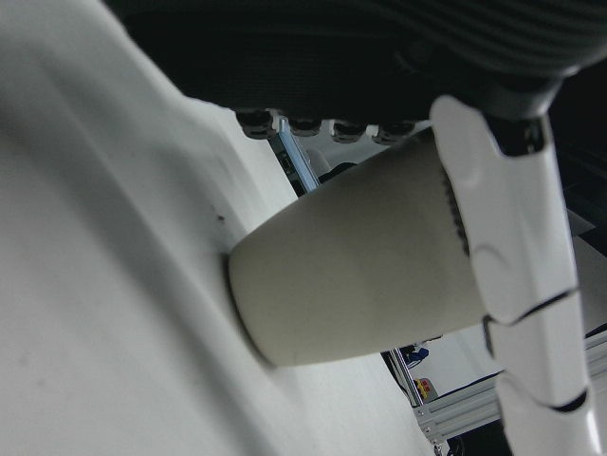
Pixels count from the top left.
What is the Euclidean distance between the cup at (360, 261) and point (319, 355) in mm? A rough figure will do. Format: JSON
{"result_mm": 43}

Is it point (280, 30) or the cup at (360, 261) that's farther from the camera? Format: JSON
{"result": "cup at (360, 261)"}

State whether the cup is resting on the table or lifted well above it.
The cup is resting on the table.

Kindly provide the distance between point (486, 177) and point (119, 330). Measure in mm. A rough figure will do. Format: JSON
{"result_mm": 80}

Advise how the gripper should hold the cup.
Wrap the fingers gently around the cup's sides and avoid squeezing hard enough to deform it.

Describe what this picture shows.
A robotic hand with black and white parts is around a plain off-white cup on a pale tabletop, seen at a tilted angle, with metal framing and clutter in the background.

